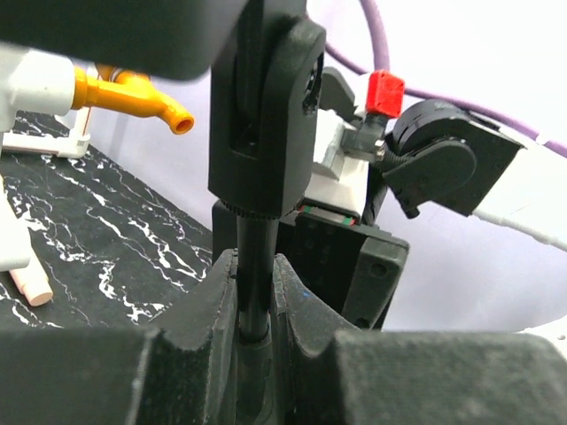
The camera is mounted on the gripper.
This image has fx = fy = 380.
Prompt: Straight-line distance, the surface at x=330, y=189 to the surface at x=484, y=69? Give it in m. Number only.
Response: 0.434

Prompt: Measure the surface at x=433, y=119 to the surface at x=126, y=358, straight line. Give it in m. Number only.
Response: 0.252

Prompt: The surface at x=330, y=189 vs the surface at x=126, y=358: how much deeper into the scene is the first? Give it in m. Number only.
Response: 0.175

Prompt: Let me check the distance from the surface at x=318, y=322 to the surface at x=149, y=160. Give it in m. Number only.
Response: 0.727

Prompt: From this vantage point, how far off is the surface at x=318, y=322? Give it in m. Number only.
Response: 0.082

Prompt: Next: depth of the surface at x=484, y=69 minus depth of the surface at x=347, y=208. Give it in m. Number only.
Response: 0.313

